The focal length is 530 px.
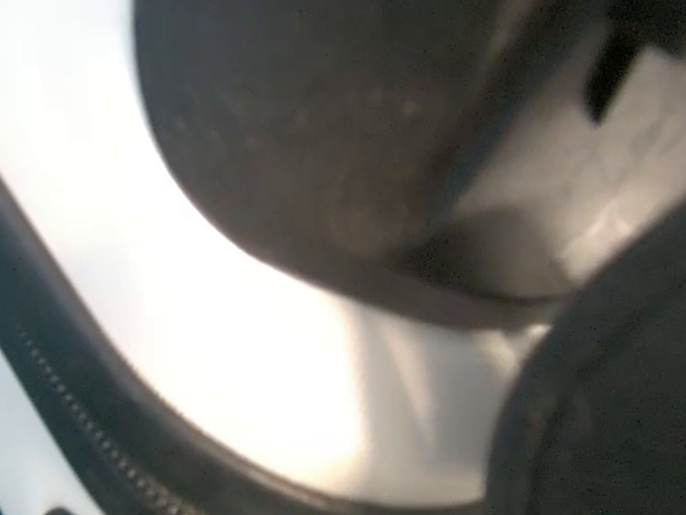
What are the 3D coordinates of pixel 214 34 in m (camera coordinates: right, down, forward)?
(-0.013, -0.019, 0.051)

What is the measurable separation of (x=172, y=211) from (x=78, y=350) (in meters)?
0.024

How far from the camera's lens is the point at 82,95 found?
0.062 meters

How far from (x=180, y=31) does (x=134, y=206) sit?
19 millimetres

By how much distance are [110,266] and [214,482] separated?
0.029 meters

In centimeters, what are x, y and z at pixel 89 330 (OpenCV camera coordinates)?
(-3.4, 0.9, 6.4)

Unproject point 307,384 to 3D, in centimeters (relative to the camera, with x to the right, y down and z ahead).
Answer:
(-0.4, 1.4, 6.3)

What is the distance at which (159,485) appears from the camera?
2.51 inches

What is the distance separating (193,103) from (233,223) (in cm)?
1.2

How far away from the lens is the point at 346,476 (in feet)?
0.215

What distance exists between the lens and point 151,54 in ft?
0.178

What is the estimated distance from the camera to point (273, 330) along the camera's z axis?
0.201 feet

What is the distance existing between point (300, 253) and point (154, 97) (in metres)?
0.022

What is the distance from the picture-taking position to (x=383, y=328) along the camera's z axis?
6.5cm

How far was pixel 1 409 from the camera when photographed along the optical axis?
0.105 m

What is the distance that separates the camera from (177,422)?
61 mm

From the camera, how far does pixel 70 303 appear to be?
65mm
